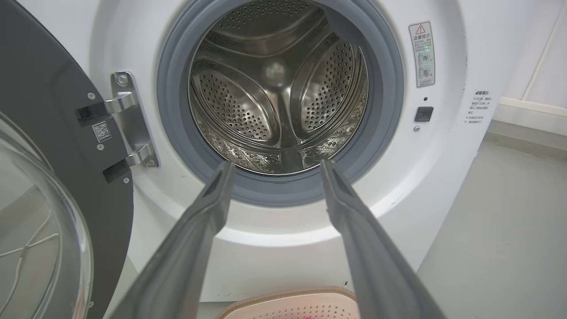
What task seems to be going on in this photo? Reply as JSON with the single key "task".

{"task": "loading or unloading a washing machine"}

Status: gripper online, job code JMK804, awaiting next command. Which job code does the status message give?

The job code is JMK804.

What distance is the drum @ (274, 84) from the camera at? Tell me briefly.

Somewhere near 26 inches.

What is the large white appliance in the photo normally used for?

Washing clothes

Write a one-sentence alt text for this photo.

Two gripper fingers point toward the open door of a white front-loading washing machine, with a pale pink container below.

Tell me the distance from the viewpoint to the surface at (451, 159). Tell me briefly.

Maybe 13 inches.

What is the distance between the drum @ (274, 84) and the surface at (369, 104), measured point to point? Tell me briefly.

Straight line: 15 inches.

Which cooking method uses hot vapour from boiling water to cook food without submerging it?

Steaming

